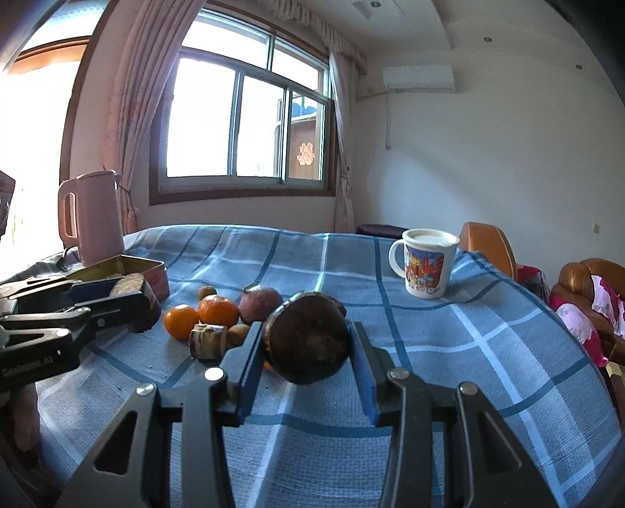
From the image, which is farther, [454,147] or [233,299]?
[454,147]

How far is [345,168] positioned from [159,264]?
241.4cm

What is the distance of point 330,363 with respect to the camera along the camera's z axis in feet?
0.330

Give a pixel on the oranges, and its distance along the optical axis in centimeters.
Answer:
[181, 320], 22.0 centimeters

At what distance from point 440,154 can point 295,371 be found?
2578mm

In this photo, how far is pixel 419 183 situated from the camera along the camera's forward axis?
7.125 feet

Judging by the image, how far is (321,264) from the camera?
449 millimetres

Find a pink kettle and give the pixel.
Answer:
(95, 217)

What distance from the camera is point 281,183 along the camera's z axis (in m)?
1.974

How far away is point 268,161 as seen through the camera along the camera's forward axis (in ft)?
6.071

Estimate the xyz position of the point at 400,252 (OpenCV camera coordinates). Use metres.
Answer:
(0.174, -0.028, 0.414)

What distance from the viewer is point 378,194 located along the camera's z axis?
2.504 meters

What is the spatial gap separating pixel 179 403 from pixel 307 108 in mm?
2558

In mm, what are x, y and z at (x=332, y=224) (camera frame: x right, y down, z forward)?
(298, -473, 2594)

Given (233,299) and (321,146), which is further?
(321,146)

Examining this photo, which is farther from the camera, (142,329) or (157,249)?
(157,249)

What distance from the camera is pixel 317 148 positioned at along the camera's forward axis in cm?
229.1

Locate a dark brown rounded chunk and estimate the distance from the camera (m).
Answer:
(308, 340), 0.100 m

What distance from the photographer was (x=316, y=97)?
194.6cm

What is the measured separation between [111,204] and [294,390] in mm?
590
